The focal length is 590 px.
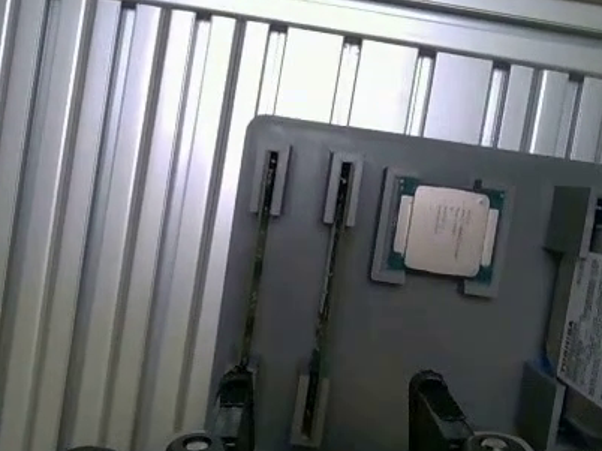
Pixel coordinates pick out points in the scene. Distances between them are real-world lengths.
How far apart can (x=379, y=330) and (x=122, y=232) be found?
5.63 inches

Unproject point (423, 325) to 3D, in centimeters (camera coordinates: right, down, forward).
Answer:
(6.3, 5.2, 30.7)

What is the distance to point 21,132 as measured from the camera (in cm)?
30.2

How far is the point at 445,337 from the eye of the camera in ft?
1.01

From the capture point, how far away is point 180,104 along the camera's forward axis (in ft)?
1.00

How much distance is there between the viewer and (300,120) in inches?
11.82

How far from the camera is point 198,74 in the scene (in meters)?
0.30

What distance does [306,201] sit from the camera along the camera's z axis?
302mm

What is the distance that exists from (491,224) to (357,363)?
0.10 m

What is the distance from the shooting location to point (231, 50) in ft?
1.00

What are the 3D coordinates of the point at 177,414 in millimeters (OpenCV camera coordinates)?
(-65, 100, 311)

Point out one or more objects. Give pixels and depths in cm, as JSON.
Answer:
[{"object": "ram", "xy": [327, 285], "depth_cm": 30.0}, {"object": "grey tray", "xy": [388, 346], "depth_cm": 30.8}]

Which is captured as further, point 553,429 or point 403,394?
point 403,394

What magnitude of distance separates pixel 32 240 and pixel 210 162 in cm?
10.2

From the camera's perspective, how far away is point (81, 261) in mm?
306

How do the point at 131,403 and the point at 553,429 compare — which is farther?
the point at 131,403

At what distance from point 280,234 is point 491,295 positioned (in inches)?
4.36
